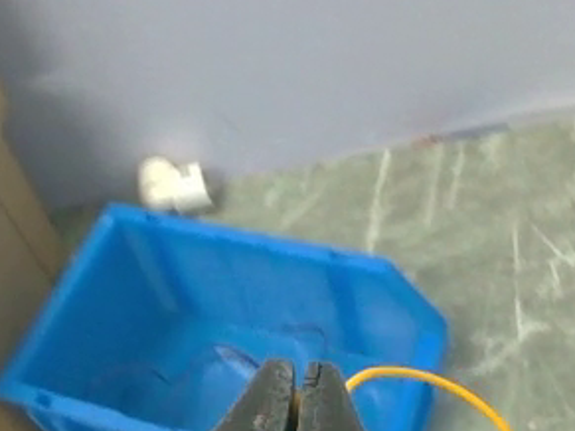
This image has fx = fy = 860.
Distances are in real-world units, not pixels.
How distant is point column 413, row 74 from point column 2, row 346? Round it. Answer in a sentence.
The distance separating point column 2, row 346 and point column 413, row 74 is roughly 37 centimetres.
Tell me the distance from the viewpoint to point column 2, row 346. Round it. Answer in a sentence.
Point column 2, row 346 lies at roughly 55 centimetres from the camera.
what's the gap in depth from point column 273, row 390 to point column 182, row 82
Round it. Answer in a sentence.
Relative to point column 273, row 390, point column 182, row 82 is further back by 56 centimetres.
Can you tell how far point column 413, row 74 is from the camera? Round it. Answer in a sentence.
Point column 413, row 74 sits 69 centimetres from the camera.
Does point column 234, row 42 lie beyond 160 centimetres of the camera? (Y/N)
N
Determine whether point column 261, row 303 is located at a distance greater than 100 centimetres from the camera. (Y/N)
N
What distance is point column 22, row 258 from the camera at? Round it. Answer in a sentence.
The distance from the camera to point column 22, row 258 comes out to 61 centimetres.
